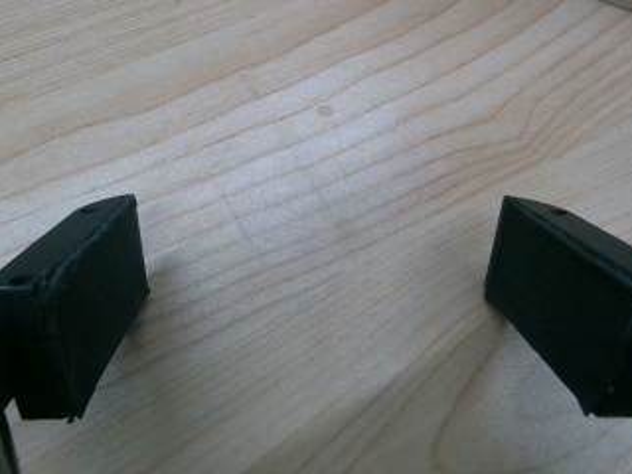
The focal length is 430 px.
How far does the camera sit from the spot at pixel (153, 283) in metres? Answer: Somewhere near 0.099 m.
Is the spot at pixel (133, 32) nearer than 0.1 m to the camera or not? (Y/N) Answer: N
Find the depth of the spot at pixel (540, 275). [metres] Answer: Somewhere near 0.081 m.
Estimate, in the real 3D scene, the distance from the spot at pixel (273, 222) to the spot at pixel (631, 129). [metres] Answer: About 0.105 m, straight-line.
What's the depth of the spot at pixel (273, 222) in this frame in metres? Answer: Maybe 0.107 m.
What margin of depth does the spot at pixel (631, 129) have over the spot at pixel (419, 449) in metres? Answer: Around 0.037 m deeper.
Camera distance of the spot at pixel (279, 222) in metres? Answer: It's about 0.107 m away.
